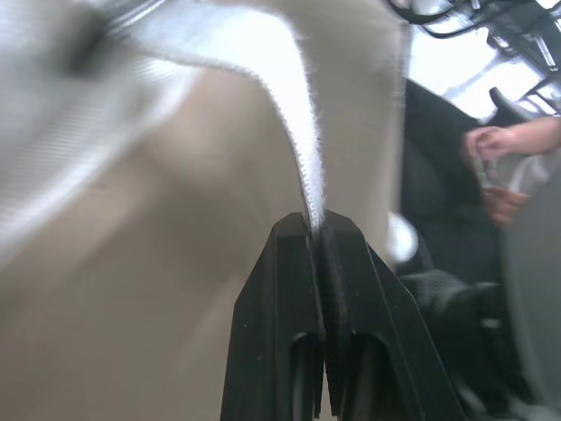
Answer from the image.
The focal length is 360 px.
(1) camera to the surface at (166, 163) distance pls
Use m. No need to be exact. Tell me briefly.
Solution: The z-distance from the camera to the surface at (166, 163) is 0.13m.
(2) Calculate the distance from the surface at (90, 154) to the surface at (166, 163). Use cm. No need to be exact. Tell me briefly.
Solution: The surface at (90, 154) and the surface at (166, 163) sit about 3cm from each other.
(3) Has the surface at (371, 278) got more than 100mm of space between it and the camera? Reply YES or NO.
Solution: NO
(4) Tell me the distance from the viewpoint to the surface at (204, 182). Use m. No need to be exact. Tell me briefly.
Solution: The surface at (204, 182) lies at roughly 0.14m from the camera.
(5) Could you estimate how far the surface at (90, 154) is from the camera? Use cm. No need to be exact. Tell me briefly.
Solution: In camera coordinates, the surface at (90, 154) has a depth of 12cm.
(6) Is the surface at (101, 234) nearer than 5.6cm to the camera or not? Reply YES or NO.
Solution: NO
